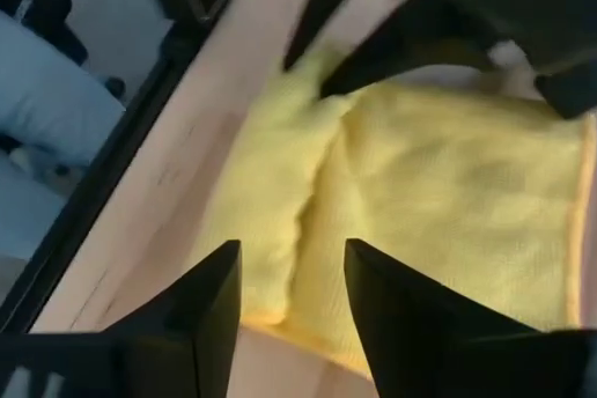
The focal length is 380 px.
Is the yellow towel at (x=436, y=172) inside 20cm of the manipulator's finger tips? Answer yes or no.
yes
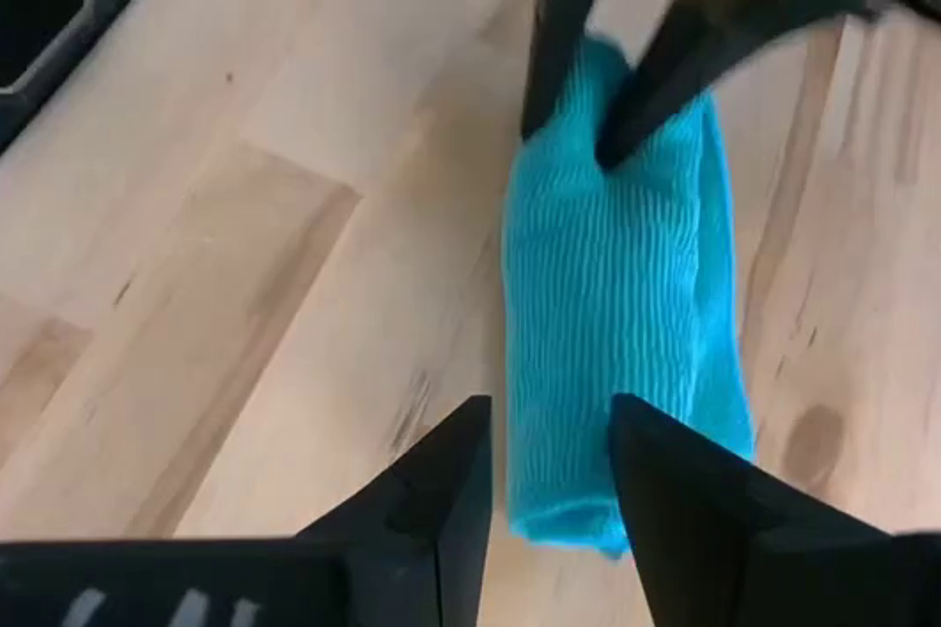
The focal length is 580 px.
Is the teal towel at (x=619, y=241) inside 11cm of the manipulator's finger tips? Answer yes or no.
yes
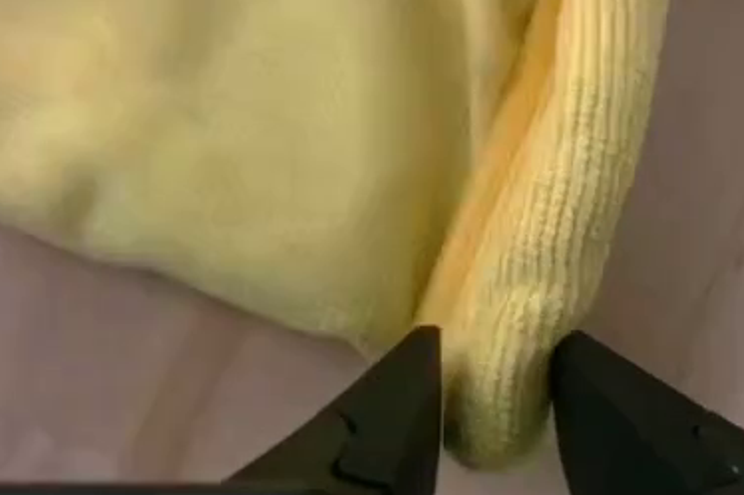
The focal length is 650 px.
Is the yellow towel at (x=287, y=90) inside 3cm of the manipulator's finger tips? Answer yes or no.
no
